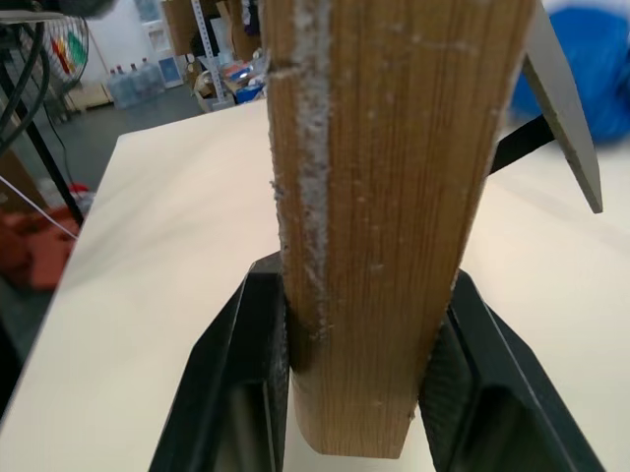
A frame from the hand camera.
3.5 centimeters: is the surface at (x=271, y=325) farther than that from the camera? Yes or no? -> yes
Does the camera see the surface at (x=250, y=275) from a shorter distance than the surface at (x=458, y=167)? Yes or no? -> no
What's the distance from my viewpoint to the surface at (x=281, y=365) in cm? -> roughly 6.5 centimeters
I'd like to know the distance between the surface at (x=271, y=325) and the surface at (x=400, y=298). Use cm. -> roughly 2.1 centimeters
